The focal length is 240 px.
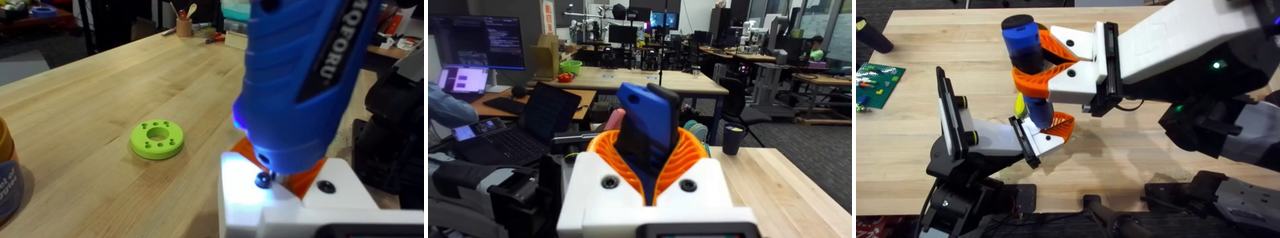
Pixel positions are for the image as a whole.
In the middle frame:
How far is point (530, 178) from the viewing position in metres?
0.36

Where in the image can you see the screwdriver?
(650, 119)

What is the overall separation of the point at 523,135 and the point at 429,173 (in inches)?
22.70

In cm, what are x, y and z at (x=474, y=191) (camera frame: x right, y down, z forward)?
(-24.7, 11.2, 35.5)

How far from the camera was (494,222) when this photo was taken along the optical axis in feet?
1.17

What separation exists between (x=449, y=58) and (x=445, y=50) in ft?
0.19

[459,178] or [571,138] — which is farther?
[459,178]

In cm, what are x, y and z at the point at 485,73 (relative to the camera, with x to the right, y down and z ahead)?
(-106.1, -28.3, 162.9)

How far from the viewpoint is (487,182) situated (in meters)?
0.36

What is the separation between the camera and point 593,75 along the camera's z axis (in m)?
2.37

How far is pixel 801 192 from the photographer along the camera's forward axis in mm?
700

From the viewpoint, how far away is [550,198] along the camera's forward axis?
12.71 inches

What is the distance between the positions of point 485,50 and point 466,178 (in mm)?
1559

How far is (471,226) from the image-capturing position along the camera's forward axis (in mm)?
375

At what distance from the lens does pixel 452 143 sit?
0.82m

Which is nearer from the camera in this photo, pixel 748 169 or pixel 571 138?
pixel 571 138

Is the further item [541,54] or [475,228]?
[541,54]

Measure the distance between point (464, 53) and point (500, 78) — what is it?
38.1 cm
